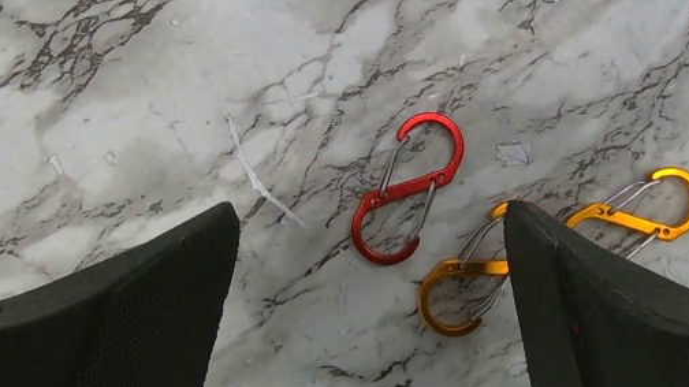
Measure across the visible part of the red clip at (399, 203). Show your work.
Actual size: about 5.1 cm
Endpoints: (370, 260), (445, 116)
Size in the image = sqrt((445 - 370)^2 + (260 - 116)^2) = 162 px
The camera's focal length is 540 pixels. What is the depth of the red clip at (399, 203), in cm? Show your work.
Depth = focal length * actual size / size in the image = 540 * 5.1 / 162 = 17.0 cm
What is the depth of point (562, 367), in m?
0.100
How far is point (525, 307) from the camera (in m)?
0.128
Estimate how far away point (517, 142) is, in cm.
17.6
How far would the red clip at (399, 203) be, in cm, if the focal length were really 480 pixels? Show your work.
Depth = focal length * actual size / size in the image = 480 * 5.1 / 162 = 15.1 cm
